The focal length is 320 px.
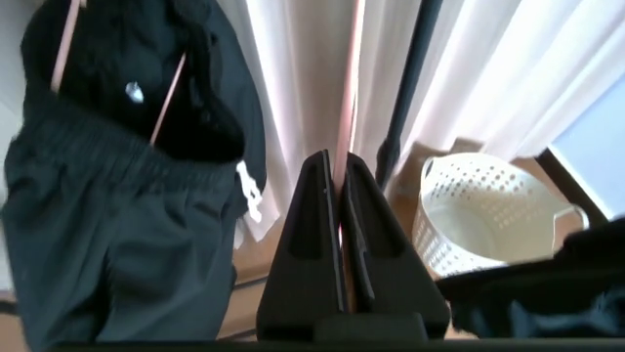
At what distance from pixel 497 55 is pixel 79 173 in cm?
86.5

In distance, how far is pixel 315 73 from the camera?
2.317 feet

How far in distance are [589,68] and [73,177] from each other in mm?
1280

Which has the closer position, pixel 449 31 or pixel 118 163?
pixel 118 163

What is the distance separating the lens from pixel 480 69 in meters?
0.782

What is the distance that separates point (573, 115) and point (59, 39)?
4.985 ft

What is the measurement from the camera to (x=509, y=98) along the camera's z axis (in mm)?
979

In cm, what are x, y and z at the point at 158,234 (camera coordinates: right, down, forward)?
(-13.3, 5.1, 28.2)

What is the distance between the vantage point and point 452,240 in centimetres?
122.5

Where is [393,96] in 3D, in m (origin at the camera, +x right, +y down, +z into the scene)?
(0.215, -0.206, 0.831)

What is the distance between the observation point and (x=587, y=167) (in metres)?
1.230

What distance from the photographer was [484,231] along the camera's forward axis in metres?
1.236

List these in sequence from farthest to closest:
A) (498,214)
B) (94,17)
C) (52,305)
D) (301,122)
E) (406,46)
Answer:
(498,214), (301,122), (406,46), (94,17), (52,305)

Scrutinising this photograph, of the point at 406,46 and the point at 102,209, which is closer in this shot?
the point at 102,209

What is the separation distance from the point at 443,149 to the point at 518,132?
354 millimetres

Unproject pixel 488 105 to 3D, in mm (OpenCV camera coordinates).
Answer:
(553, -219, 988)

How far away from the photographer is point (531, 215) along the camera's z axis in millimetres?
1051

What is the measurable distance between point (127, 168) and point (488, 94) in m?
0.992

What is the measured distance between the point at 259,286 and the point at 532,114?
1.130 m

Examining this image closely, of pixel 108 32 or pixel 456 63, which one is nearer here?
pixel 108 32

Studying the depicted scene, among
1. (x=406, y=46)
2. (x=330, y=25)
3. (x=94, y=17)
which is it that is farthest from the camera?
(x=406, y=46)

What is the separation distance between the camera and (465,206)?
4.165 feet

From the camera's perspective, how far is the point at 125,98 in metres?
0.304
